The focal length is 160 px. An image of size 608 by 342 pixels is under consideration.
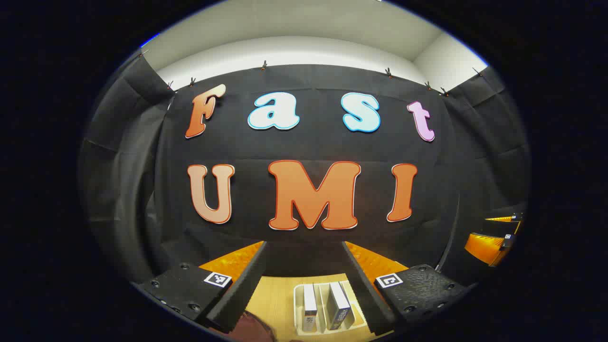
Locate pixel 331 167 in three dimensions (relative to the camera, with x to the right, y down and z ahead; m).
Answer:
(0.114, -0.035, 0.621)

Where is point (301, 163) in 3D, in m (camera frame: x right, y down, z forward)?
(-0.008, -0.055, 0.623)

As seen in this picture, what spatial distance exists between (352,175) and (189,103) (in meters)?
1.041

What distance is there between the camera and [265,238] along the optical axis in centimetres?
61.9

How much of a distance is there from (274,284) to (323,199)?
0.603 m

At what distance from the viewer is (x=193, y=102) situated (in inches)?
25.31

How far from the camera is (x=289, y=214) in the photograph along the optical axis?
608 millimetres

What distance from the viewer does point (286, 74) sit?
0.654 m

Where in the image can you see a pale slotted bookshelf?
[298, 304]

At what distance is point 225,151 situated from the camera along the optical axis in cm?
63.0

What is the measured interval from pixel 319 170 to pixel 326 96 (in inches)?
16.64

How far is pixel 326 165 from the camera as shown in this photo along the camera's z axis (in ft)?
2.054

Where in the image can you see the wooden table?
(275, 299)

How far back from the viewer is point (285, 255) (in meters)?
0.626

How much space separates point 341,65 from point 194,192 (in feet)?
3.803

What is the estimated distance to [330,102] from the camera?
2.128 feet
